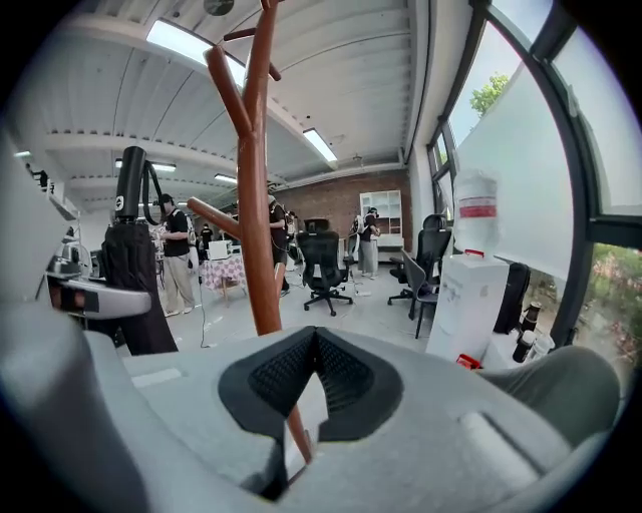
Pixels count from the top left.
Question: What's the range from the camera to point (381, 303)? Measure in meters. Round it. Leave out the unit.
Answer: 1.90

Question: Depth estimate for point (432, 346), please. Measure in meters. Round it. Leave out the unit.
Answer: 0.80

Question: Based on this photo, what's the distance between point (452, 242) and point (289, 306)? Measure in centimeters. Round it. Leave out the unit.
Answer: 243

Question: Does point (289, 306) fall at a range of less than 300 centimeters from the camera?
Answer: yes

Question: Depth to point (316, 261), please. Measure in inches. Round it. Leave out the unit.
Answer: 68

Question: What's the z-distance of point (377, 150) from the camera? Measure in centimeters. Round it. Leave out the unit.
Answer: 301

